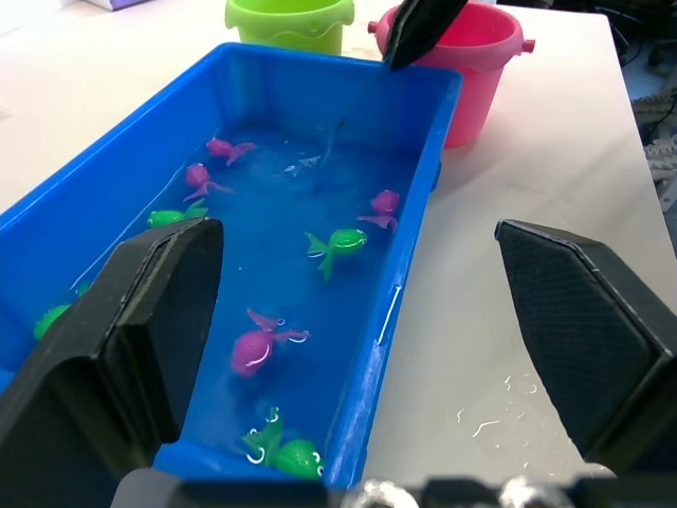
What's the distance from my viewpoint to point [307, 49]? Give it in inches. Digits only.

13.4

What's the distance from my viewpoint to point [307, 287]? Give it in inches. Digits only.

9.2

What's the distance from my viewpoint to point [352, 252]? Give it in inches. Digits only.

9.8

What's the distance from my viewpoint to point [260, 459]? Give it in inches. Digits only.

6.8

